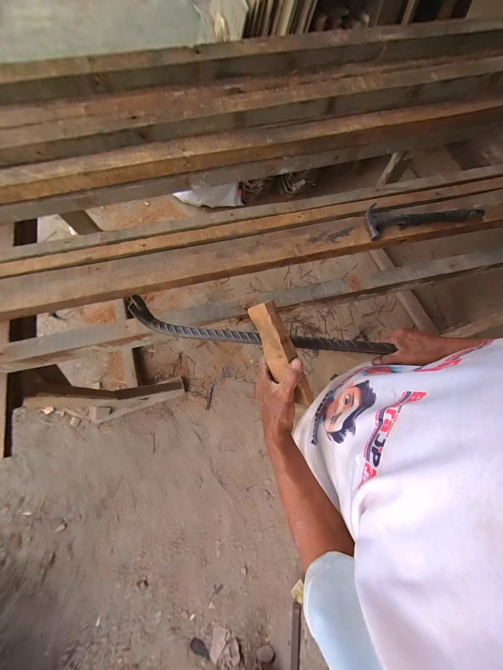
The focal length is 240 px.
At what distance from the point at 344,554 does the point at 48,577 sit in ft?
4.88

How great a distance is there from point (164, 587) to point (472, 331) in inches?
70.71

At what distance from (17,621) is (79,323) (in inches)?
52.48

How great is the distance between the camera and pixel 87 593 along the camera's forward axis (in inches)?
41.58

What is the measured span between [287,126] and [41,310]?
85.2 cm

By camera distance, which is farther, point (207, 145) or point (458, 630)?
point (207, 145)

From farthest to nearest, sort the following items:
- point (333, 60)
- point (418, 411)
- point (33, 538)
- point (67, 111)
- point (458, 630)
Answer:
point (33, 538) > point (333, 60) > point (67, 111) > point (418, 411) > point (458, 630)

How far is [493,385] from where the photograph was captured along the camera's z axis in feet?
0.56

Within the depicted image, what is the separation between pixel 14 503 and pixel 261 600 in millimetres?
1226

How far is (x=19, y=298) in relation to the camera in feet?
1.93

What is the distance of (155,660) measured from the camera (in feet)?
3.32

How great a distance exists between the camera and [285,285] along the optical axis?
1542 mm

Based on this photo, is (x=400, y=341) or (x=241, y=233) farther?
(x=241, y=233)

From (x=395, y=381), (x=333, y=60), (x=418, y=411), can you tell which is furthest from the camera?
(x=333, y=60)

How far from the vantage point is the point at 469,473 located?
0.488ft

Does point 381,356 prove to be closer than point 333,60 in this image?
Yes

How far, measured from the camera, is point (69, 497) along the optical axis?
1.16 metres

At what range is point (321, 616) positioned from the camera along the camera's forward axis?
23.2 cm

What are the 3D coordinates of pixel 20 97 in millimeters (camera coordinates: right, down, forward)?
(-619, -639, 649)

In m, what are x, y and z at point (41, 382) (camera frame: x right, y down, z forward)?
(-0.601, 0.136, 0.693)

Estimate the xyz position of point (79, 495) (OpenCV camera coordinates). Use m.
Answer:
(-0.828, 0.773, 1.164)

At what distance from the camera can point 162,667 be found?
1018 mm

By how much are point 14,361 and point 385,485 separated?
0.71m
